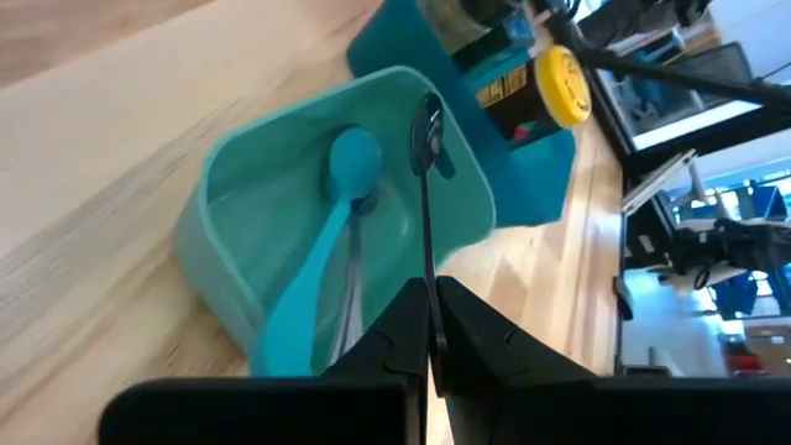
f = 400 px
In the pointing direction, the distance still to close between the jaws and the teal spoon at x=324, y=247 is 50 millimetres.
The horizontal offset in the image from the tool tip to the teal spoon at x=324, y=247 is 40 millimetres left.
